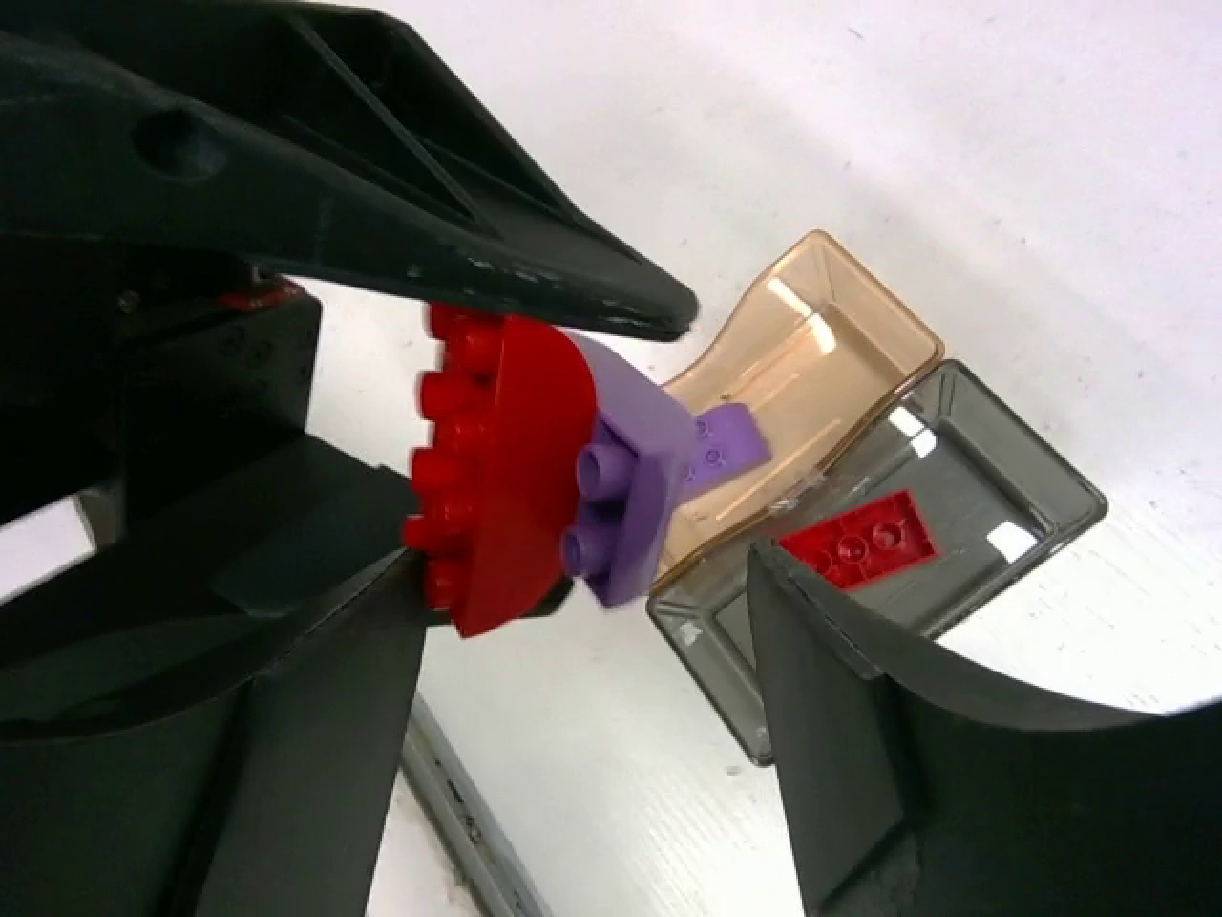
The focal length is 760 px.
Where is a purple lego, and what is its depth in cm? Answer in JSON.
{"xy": [634, 459], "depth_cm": 12.5}
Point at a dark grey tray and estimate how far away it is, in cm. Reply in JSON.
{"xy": [999, 497], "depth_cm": 33.2}
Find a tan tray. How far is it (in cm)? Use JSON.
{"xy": [816, 348], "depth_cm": 37.8}
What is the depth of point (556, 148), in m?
0.466
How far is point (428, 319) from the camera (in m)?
0.128
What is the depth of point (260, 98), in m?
0.121
